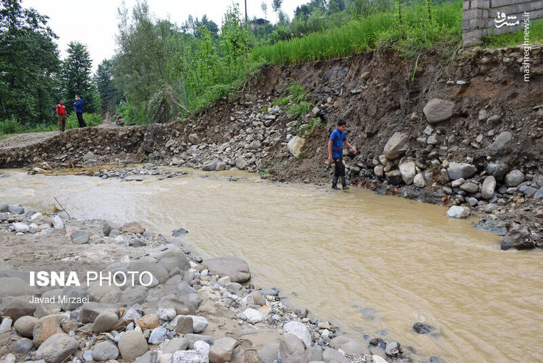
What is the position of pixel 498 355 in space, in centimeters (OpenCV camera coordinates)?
(180, 138, 271)

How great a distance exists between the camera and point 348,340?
2.84m

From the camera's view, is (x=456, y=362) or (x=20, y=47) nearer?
(x=456, y=362)

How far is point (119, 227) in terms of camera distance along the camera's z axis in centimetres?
566

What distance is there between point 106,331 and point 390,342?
7.35 feet

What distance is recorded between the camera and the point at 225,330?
9.05ft

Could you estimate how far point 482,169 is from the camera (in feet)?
21.3

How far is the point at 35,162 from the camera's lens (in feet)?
48.2

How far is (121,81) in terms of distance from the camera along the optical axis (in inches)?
1128

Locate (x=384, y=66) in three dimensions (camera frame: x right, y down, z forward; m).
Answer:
(2.94, -2.99, 8.90)

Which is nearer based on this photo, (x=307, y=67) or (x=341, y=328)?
(x=341, y=328)

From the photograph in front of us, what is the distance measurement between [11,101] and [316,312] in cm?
2801

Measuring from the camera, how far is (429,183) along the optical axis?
7.10m

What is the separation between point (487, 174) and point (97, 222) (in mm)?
7194

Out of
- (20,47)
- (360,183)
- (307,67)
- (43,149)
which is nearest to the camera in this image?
(360,183)

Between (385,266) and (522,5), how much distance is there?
21.8 ft

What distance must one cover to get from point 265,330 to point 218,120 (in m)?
12.1

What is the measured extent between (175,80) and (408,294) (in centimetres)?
1710

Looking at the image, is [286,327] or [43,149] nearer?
[286,327]

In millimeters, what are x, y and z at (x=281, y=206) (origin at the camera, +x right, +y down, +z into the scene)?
(207, 534, 7176)

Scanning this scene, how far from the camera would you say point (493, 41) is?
279 inches

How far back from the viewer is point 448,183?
680 centimetres

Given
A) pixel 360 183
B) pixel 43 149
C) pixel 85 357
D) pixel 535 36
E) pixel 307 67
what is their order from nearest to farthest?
pixel 85 357, pixel 535 36, pixel 360 183, pixel 307 67, pixel 43 149
